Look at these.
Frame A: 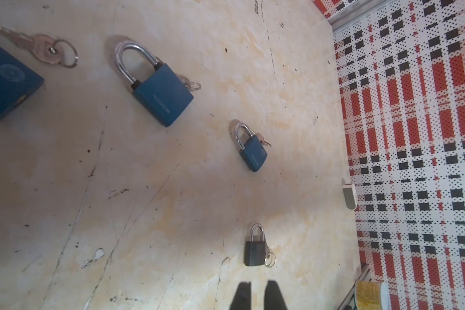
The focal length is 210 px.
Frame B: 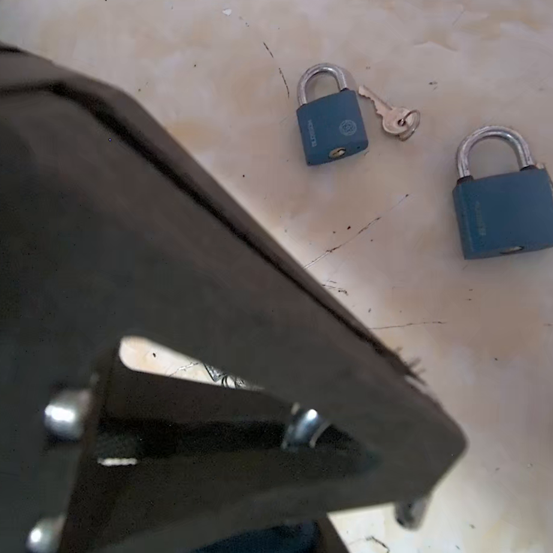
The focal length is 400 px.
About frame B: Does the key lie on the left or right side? Right.
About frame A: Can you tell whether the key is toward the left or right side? Left.
